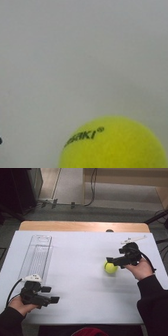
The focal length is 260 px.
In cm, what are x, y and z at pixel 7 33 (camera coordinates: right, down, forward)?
(-7.9, -5.2, 27.3)

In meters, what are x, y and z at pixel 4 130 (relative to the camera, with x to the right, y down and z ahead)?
(-0.068, 0.040, 0.219)

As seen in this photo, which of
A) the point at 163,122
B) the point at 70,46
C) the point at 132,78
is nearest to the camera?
the point at 163,122

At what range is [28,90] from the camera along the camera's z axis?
9.23 inches

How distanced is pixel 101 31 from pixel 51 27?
52mm

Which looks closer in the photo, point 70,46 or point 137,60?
point 137,60

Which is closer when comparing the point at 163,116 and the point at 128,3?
the point at 163,116

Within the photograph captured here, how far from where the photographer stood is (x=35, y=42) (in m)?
0.26

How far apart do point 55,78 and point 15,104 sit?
0.04 meters

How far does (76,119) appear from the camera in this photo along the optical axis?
0.700 ft

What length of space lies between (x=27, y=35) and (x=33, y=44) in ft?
0.05

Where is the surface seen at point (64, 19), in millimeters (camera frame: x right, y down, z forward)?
(-20, -66, 268)

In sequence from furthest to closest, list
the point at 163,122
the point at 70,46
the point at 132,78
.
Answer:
the point at 70,46 → the point at 132,78 → the point at 163,122

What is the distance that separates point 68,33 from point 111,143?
15.2 centimetres

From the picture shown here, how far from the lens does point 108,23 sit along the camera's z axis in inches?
10.09

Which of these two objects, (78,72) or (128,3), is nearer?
(78,72)

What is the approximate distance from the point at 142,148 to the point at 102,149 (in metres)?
0.02

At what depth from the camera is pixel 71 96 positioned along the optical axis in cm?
22.4

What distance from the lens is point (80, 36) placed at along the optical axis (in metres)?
0.26

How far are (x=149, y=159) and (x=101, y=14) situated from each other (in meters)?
0.17

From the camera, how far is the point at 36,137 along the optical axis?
0.693ft

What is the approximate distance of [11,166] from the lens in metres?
0.20

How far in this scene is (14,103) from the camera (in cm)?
23.0
